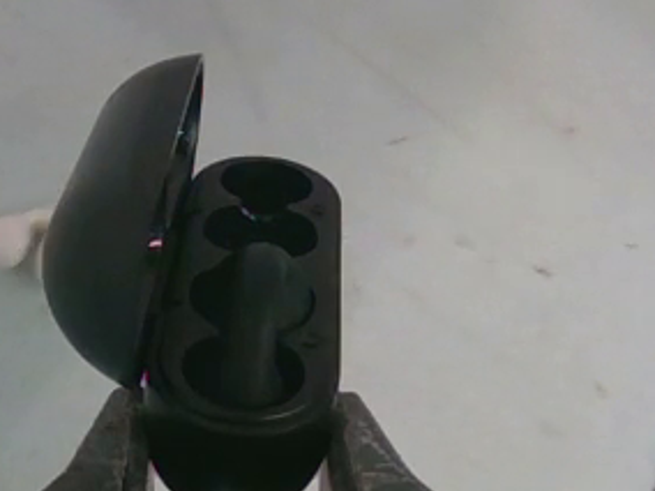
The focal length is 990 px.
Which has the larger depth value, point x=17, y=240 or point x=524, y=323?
That's point x=524, y=323.
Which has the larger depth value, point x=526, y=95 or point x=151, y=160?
That's point x=526, y=95.
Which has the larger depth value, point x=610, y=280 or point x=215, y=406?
That's point x=610, y=280.
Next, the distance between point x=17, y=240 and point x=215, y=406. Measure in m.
Around 0.147 m.
